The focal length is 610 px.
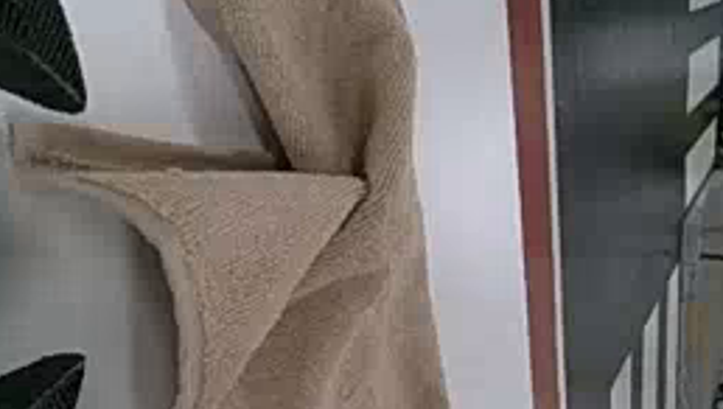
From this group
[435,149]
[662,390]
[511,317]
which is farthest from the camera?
[662,390]

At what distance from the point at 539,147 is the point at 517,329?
2460 millimetres

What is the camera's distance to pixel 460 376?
0.493 meters

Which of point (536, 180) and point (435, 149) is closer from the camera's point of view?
point (435, 149)

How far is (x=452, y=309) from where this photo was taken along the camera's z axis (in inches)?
18.60

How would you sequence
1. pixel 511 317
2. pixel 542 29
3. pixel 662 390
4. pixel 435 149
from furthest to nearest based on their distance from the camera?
pixel 662 390
pixel 542 29
pixel 511 317
pixel 435 149

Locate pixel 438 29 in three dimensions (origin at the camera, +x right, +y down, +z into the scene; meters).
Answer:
(0.052, -0.121, 0.431)

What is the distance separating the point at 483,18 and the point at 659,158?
527.0 cm

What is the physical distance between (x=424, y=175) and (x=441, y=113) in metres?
0.048

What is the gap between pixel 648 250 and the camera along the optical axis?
16.505ft

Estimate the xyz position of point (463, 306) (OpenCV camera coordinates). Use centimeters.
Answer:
(8.0, 8.2, 48.7)

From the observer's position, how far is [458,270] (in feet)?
1.560

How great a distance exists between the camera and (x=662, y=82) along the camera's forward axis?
16.692 feet

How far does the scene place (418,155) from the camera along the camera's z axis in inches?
16.55

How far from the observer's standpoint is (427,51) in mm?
421

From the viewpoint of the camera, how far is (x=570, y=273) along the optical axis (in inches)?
133.93

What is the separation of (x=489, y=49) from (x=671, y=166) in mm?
5727

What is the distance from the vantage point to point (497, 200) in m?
0.526

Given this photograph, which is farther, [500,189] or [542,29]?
[542,29]

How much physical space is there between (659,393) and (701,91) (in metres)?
3.166

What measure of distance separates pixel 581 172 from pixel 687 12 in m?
3.352

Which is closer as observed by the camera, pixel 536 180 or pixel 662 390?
pixel 536 180

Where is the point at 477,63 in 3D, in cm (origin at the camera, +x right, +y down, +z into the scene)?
(8.8, -10.9, 48.2)
